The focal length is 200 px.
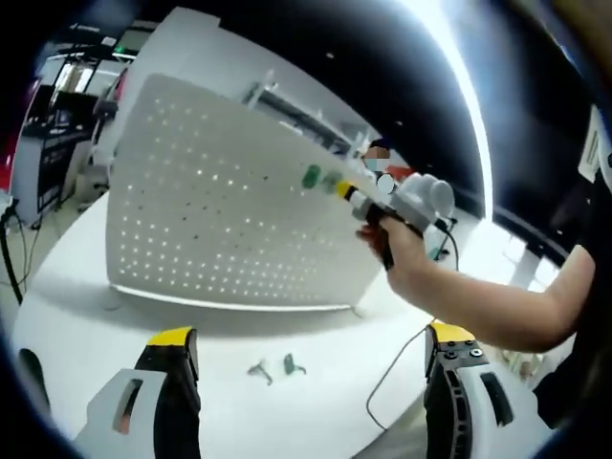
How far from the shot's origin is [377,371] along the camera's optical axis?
1.284 ft

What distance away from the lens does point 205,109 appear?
0.708 feet

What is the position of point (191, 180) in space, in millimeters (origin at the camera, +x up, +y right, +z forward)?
(78, -172, 255)

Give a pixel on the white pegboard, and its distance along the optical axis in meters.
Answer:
[220, 210], 0.300 meters

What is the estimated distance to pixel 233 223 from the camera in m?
0.32

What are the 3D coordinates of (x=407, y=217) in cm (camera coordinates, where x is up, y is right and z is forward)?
(2.1, 12.6, 23.8)

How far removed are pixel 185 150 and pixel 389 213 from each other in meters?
0.30

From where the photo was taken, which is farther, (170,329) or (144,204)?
(170,329)

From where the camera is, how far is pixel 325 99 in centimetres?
273.8

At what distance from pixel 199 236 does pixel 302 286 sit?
0.27 m

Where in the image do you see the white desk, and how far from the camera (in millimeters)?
[316, 402], 263 millimeters

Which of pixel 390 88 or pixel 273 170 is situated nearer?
pixel 273 170

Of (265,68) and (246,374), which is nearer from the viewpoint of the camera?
(246,374)

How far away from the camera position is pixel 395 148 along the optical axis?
12.429 feet

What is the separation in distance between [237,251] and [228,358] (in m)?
0.19

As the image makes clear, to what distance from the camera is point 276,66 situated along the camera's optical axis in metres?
2.13

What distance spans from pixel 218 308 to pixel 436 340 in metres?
0.41

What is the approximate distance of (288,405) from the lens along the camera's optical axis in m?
0.24

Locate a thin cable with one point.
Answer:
[384,381]

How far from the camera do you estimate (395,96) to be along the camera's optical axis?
225.6 centimetres
